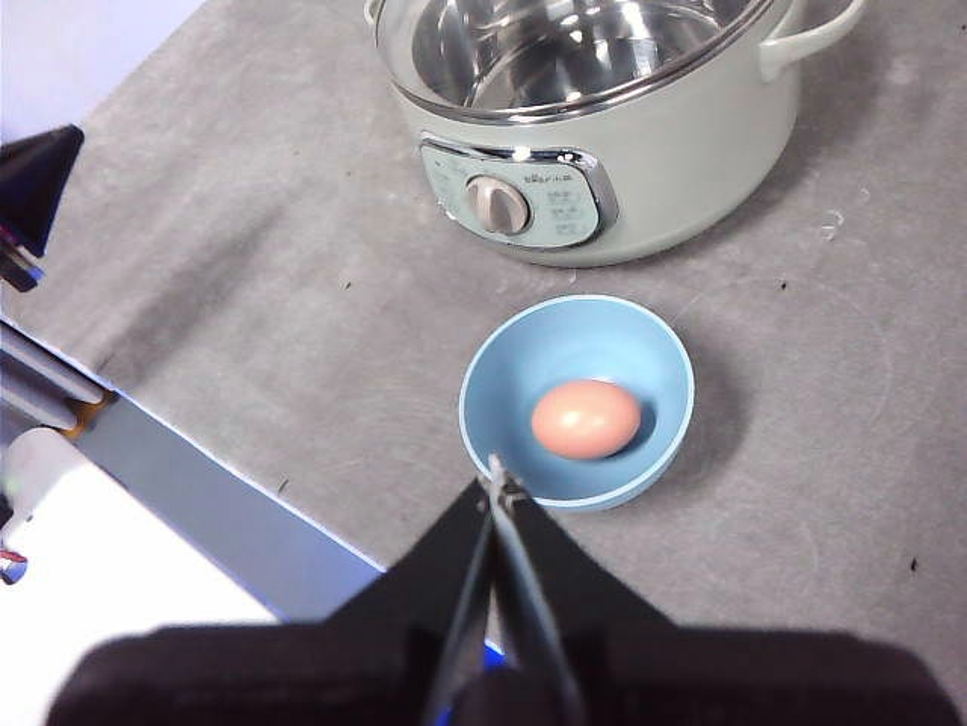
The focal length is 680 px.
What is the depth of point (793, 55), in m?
0.34
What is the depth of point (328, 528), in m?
0.41
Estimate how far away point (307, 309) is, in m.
0.51
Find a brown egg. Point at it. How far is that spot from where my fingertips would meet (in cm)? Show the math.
Where the fingertips would meet: pixel (494, 492), depth ≈ 13.4 cm
Brown egg: pixel (583, 419), depth ≈ 34.8 cm
Ahead = object depth - fingertip depth = 34.8 - 13.4 = 21.4 cm
Right of the fingertips ≈ 4.5 cm
Down from the fingertips ≈ 0.4 cm
Straight-line distance = √(ahead² + right² + down²) = √(21.4² + 4.5² + 0.4²) = 21.9 cm
